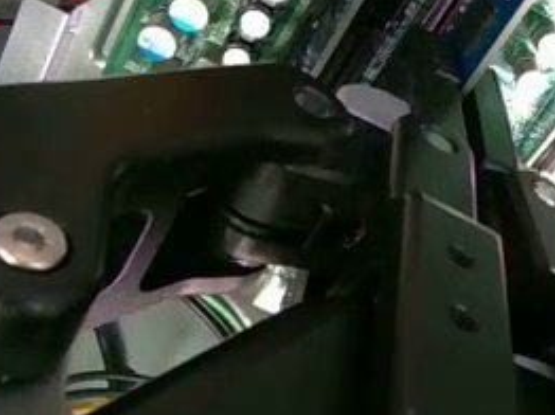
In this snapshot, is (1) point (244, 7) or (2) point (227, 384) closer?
(2) point (227, 384)

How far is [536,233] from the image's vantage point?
111mm

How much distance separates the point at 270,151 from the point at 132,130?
19mm

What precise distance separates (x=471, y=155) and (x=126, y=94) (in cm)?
5.1

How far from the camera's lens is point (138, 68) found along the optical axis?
18.4 centimetres

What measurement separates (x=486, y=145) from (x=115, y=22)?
91mm

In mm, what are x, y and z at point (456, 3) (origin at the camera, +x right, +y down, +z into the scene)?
(35, -40, 160)

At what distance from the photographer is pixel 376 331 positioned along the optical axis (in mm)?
85

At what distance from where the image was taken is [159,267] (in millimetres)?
113

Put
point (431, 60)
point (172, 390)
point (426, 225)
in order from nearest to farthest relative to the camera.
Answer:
point (172, 390), point (426, 225), point (431, 60)

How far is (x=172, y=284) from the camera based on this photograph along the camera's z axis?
11.3cm

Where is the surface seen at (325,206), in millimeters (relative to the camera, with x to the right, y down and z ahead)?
(6, 0, 111)

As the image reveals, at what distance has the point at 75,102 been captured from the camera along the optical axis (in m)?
0.09

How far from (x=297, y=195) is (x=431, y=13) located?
0.229 ft

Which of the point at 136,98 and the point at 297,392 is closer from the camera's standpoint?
the point at 297,392

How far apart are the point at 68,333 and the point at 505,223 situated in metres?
0.07

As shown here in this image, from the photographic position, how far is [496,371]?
0.258 feet

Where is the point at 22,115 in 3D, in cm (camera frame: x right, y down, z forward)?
(-2.6, -1.0, 8.9)

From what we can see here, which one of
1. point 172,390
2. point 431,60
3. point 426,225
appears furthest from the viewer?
point 431,60

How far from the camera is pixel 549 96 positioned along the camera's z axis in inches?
6.84

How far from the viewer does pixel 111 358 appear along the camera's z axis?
25.0 centimetres

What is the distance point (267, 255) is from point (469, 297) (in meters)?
0.03

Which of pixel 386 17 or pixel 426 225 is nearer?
pixel 426 225
